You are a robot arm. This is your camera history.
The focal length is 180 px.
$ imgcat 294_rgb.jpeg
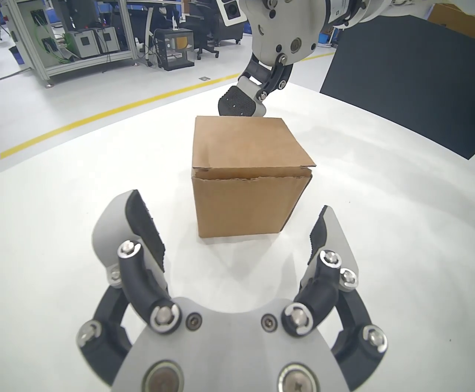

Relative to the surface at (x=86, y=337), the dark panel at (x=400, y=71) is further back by 59.6 centimetres.
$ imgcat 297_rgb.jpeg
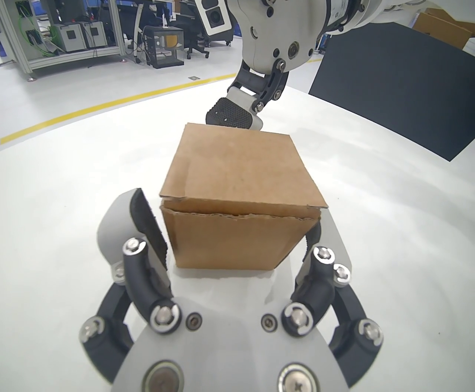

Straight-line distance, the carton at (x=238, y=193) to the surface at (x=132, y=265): 5.7 centimetres.
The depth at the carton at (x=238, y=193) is 9.0 centimetres.
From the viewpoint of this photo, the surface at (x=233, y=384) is 4.7 centimetres away.
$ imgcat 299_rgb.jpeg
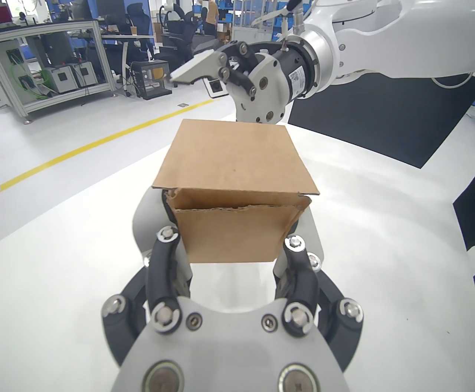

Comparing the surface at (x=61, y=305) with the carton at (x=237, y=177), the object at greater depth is the surface at (x=61, y=305).
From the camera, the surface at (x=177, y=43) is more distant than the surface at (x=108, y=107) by 86.3 centimetres.
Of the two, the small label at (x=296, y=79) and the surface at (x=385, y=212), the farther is the surface at (x=385, y=212).
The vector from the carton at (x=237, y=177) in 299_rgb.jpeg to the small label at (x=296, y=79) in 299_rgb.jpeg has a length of 16.8 centimetres.
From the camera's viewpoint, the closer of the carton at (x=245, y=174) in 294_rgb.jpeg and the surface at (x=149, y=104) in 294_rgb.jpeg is the carton at (x=245, y=174) in 294_rgb.jpeg.
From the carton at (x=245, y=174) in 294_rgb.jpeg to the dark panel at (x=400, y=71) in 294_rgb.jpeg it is 101.4 centimetres.
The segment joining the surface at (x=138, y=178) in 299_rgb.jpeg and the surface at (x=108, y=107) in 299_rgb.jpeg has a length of 261.7 centimetres.
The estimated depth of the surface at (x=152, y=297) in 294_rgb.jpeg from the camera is 6.2 centimetres.
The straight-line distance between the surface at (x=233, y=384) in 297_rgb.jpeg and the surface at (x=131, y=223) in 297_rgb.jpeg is 7.3 centimetres.
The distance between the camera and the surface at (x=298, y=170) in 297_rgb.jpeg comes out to 11.0 centimetres.
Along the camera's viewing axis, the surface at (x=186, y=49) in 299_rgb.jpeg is 307.1 centimetres out.
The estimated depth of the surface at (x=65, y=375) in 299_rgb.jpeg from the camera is 13.8 centimetres.
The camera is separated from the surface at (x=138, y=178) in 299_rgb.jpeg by 33.0 centimetres.
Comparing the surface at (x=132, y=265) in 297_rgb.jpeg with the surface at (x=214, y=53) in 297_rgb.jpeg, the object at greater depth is the surface at (x=214, y=53) in 297_rgb.jpeg.
